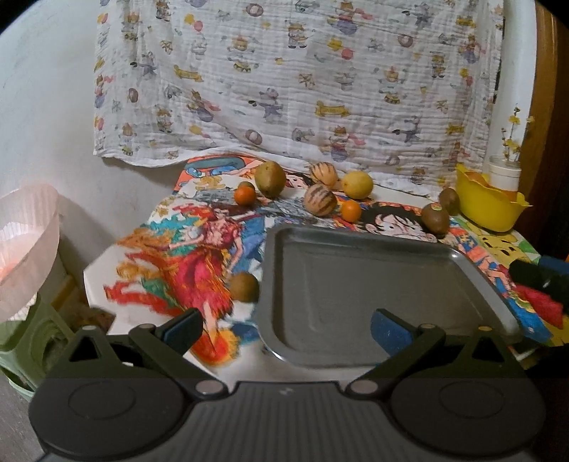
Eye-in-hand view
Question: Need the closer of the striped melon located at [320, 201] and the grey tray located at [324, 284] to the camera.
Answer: grey tray

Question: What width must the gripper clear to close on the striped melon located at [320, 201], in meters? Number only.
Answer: 0.049

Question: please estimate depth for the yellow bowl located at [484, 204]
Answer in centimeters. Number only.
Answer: 44.2

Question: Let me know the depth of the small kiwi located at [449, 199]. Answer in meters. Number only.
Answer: 0.496

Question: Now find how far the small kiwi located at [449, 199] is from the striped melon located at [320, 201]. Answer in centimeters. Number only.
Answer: 33.1

